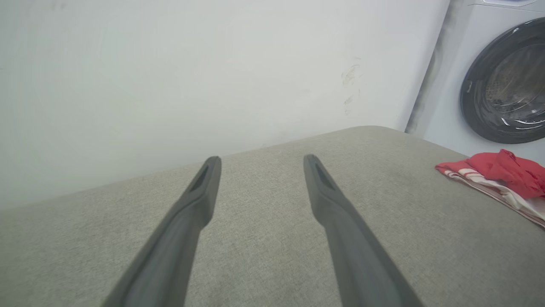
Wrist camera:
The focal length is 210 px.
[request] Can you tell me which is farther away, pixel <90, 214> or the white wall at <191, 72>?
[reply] white wall at <191, 72>
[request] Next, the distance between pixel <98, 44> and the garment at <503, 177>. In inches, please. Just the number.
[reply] 28.3
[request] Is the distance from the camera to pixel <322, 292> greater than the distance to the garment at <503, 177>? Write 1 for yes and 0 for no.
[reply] 0
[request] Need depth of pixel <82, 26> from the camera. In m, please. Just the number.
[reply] 0.343
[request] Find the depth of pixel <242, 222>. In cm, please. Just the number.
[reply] 24.0
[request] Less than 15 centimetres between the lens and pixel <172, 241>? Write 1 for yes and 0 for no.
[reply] 1
